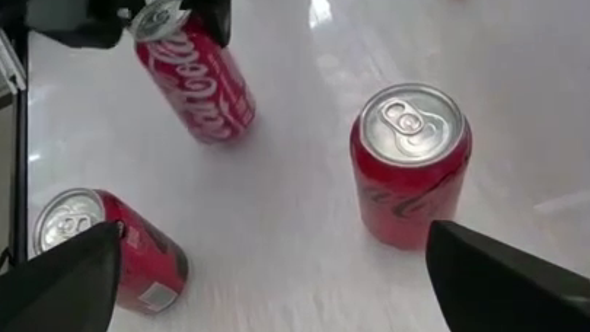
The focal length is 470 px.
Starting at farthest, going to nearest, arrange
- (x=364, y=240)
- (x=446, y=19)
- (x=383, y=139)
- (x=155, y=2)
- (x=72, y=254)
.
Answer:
(x=446, y=19) > (x=364, y=240) > (x=155, y=2) > (x=383, y=139) > (x=72, y=254)

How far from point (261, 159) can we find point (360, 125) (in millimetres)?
170

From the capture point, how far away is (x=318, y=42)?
47.6 centimetres

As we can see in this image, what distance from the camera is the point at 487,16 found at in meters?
0.444

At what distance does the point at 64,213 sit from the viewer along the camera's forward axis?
0.291 meters

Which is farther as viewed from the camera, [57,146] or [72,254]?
[57,146]

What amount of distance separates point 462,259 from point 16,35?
67.1 cm

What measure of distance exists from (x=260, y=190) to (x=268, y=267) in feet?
0.229

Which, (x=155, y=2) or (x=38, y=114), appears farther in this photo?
(x=38, y=114)

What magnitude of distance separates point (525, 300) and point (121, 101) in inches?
19.24

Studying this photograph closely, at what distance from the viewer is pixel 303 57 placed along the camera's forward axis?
0.472 m

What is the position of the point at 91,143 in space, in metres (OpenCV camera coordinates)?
(-0.218, -0.024, 0.486)

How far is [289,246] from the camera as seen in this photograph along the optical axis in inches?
15.10

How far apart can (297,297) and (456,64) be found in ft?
0.784

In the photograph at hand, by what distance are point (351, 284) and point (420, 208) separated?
0.099 m

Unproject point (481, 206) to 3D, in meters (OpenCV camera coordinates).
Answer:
(0.134, 0.029, 0.367)

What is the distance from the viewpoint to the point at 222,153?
441 millimetres

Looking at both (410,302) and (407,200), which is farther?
(410,302)

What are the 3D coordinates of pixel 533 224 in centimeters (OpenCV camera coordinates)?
(16.3, 4.1, 35.3)

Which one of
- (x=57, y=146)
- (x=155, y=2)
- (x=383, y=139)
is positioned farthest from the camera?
(x=57, y=146)

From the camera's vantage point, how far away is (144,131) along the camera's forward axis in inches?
18.75

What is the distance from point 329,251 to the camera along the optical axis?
0.375 m

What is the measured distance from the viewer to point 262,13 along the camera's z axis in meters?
0.514
